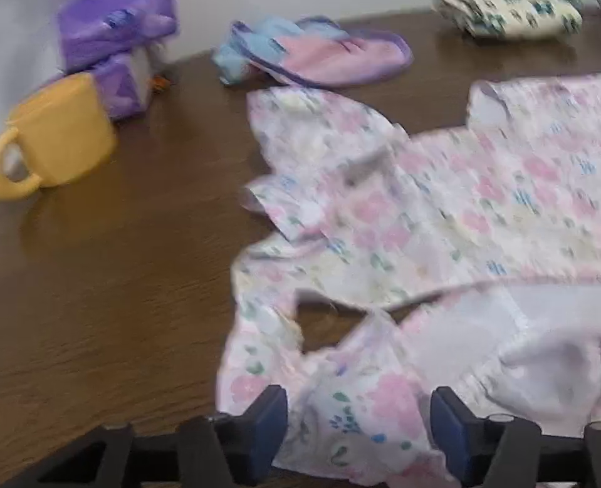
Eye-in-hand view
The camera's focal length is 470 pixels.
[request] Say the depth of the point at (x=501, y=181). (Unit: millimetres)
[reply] 252 millimetres
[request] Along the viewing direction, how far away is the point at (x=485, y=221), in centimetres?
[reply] 23.1 centimetres
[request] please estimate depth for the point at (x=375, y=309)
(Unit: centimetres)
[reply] 20.1 centimetres
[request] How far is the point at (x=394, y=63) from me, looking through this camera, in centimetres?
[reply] 44.7 centimetres
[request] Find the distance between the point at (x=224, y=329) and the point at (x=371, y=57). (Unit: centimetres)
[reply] 35.2 centimetres
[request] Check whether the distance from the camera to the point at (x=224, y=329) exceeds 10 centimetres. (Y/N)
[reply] Y
